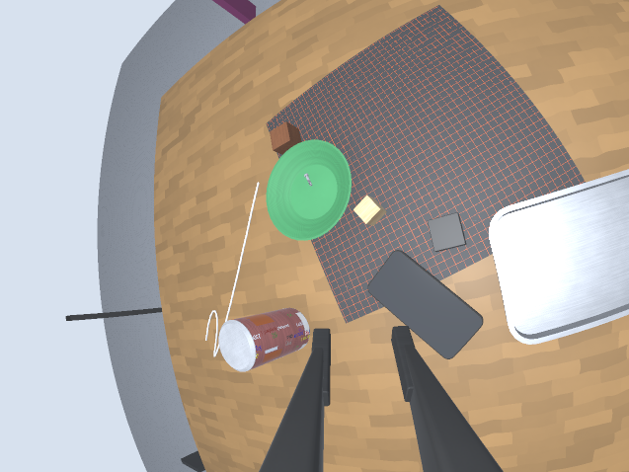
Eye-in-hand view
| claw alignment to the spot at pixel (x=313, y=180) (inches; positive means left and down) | [1.8, -0.5] |
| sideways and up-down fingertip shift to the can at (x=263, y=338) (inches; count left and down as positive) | [4.0, 5.4] |
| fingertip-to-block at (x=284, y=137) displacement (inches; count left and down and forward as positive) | [3.5, -3.0, 13.1] |
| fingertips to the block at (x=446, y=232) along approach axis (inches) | 7.2 |
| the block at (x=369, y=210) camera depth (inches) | 14.1 |
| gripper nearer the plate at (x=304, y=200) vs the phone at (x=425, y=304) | phone |
